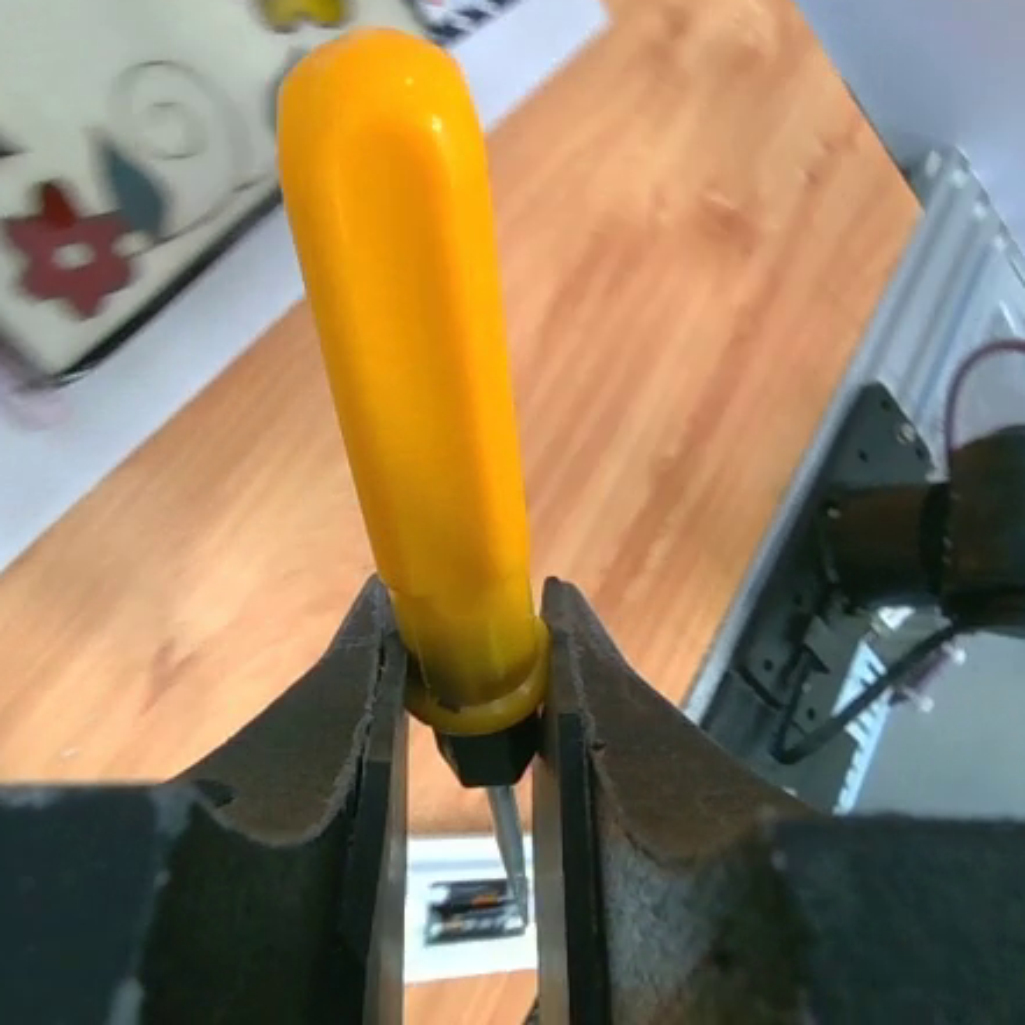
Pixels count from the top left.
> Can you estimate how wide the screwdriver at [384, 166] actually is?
0.015m
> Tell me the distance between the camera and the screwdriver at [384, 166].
0.071m
